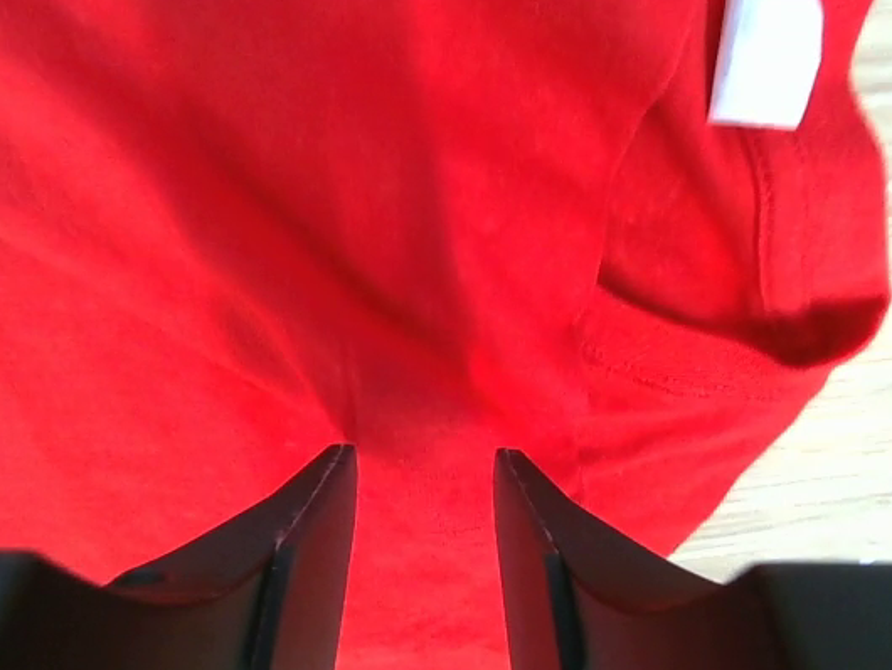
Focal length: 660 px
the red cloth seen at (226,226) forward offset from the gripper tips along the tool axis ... 0.03 m.
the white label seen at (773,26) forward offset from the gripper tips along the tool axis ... 0.05 m.
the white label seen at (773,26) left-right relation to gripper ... Right.
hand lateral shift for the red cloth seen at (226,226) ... Left by 0.04 m.
